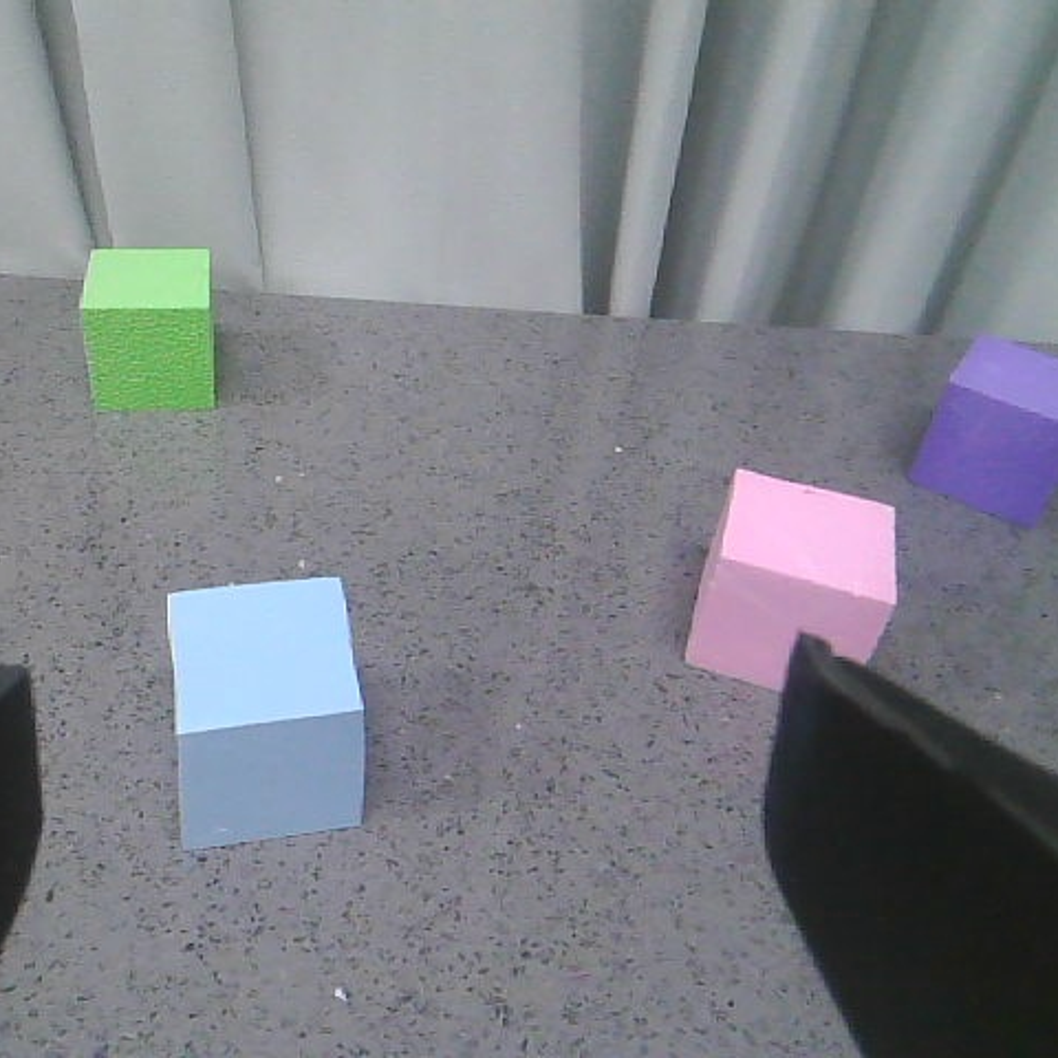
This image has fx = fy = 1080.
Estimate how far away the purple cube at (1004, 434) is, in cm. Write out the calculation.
Physical span ≈ 8.0 cm
Edge pixels: (975, 505), (1038, 352)
Span in the image = √((1038 − 975)² + (505 − 352)²) = 165 px
Depth = focal length × physical span / span in the image = 1080 × 8.0 / 165 = 52.4 cm
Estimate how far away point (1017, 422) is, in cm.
50.0
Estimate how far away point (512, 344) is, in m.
0.629
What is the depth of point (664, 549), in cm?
49.3
